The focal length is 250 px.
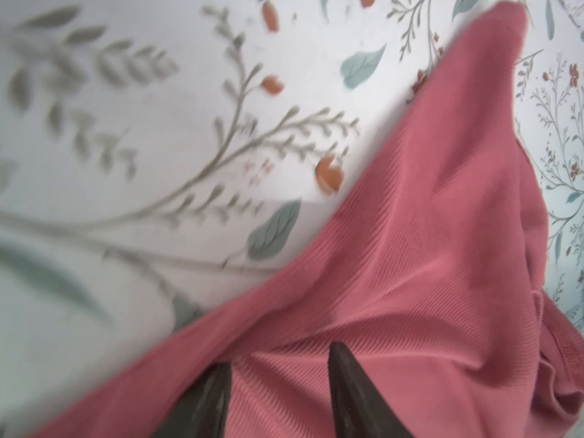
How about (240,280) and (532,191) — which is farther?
(532,191)

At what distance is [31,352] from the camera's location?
0.071 metres

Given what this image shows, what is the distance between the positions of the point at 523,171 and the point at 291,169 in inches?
7.42

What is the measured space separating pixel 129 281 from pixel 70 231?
0.073ft

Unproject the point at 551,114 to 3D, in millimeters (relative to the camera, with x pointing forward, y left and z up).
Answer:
(198, -202, 77)

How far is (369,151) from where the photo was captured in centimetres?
12.1

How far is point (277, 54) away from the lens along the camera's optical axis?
0.317 ft

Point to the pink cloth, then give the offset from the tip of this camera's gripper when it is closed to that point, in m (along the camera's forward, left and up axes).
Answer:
[427,246], offset (0.048, -0.081, 0.036)

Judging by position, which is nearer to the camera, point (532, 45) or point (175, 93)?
point (175, 93)

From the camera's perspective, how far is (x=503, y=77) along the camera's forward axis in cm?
15.5

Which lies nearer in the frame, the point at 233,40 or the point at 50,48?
the point at 50,48

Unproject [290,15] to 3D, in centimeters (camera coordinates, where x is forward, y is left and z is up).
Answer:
(9.7, 0.1, 7.6)

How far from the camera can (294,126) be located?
10.2cm

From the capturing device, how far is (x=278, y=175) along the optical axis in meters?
0.101

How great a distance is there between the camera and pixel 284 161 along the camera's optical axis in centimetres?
10.2

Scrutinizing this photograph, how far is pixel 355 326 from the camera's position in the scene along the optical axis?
0.412 feet

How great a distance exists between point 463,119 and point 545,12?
12.0 centimetres

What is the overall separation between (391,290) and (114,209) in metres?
0.129
